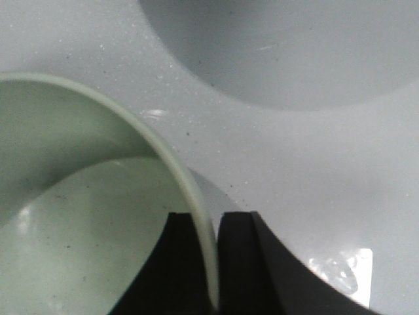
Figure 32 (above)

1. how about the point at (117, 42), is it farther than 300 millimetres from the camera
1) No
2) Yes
1
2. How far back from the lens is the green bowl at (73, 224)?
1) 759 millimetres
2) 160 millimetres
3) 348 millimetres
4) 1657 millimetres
2
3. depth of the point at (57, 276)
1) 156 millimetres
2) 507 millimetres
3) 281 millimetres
1
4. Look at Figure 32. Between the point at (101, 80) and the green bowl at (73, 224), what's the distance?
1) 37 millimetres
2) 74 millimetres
2
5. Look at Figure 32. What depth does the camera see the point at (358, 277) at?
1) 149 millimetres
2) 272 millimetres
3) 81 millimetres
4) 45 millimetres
1
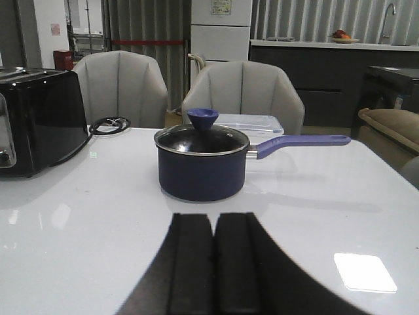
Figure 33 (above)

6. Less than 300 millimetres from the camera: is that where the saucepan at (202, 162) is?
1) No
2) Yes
1
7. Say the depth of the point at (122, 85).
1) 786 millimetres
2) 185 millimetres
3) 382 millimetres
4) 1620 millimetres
4
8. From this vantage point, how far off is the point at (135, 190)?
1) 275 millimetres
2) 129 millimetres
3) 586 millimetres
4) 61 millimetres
3
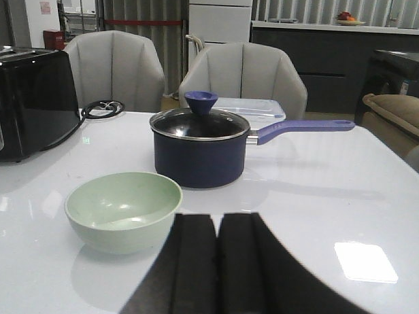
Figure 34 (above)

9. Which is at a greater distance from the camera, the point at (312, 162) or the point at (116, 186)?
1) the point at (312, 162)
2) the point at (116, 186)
1
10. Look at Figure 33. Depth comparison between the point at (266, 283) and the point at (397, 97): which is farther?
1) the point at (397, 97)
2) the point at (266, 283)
1
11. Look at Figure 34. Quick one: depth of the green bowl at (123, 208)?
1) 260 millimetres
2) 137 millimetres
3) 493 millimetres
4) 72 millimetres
3
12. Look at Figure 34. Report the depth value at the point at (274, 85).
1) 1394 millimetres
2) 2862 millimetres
1
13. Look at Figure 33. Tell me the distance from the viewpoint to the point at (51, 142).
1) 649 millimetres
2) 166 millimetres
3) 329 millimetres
1
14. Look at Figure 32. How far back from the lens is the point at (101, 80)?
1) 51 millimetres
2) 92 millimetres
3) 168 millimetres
3
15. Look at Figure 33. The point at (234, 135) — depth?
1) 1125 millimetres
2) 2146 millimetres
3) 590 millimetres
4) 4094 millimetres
3
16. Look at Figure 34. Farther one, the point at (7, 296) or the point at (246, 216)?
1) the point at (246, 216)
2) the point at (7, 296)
2
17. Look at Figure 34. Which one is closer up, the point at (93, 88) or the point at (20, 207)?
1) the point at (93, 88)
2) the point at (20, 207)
2
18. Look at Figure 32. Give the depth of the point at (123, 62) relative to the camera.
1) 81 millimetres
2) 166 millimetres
2
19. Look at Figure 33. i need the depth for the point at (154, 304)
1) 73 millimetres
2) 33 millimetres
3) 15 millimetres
1
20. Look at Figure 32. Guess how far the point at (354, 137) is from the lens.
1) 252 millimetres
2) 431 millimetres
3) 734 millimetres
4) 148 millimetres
4
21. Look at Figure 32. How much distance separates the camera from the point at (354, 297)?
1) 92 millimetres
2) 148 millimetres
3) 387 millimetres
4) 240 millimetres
2
